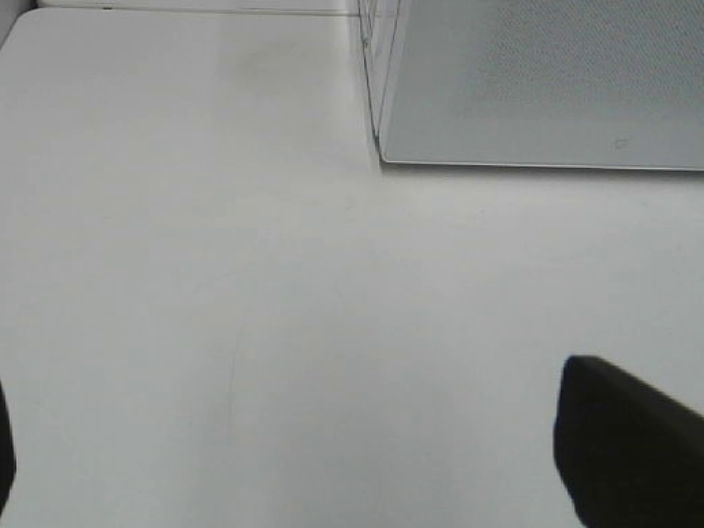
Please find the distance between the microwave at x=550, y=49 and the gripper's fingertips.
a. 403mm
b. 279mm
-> a
